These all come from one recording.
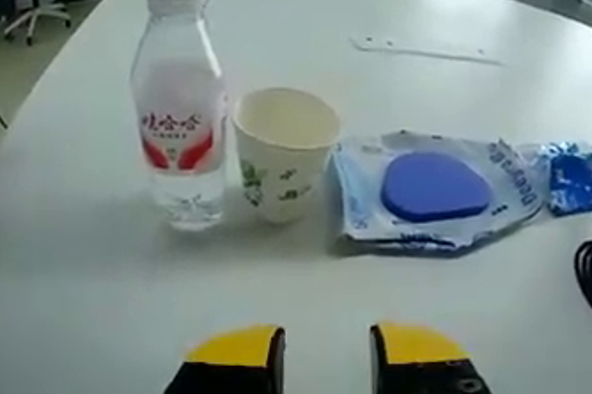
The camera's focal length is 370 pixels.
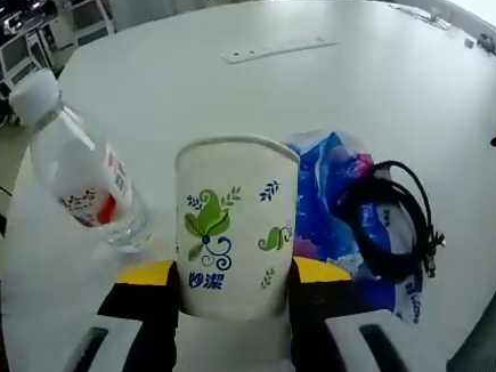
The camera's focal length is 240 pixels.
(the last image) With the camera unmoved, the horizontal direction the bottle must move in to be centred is right.
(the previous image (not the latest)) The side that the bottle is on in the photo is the left.
